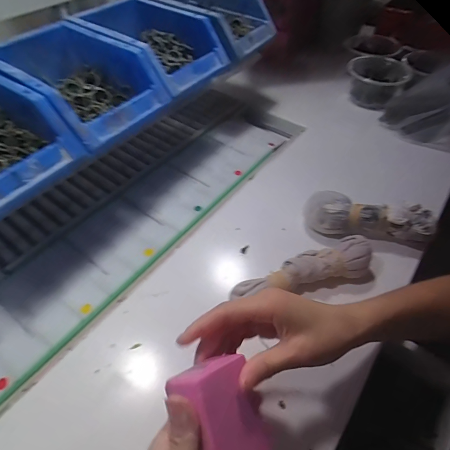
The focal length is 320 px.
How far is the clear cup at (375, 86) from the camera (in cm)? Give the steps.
Opposite edges: (347, 71), (411, 71)
Physical size: about 12.5 cm
Size in pixels = 411 - 347 = 64 px
Depth = focal length * physical size / size in pixels = 320 * 12.5 / 64 = 62.5 cm
